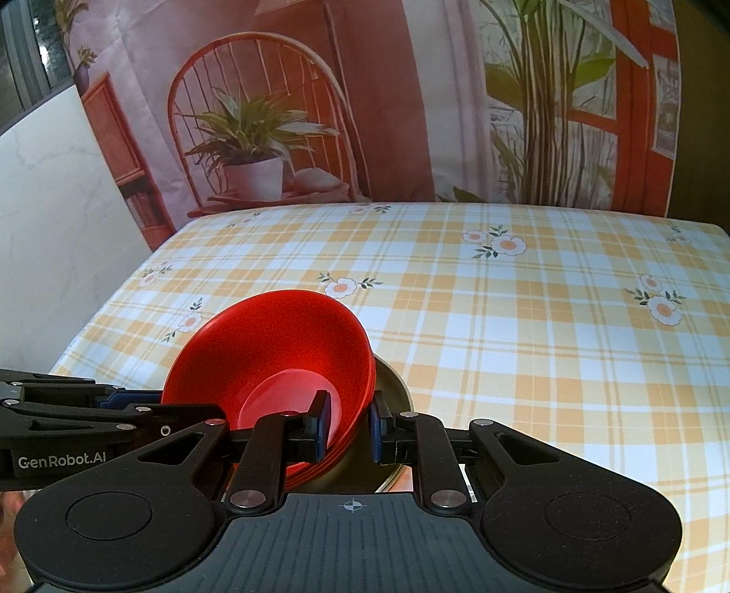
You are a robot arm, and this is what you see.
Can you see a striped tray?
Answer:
No
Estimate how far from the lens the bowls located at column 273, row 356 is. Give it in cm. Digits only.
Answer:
20.4
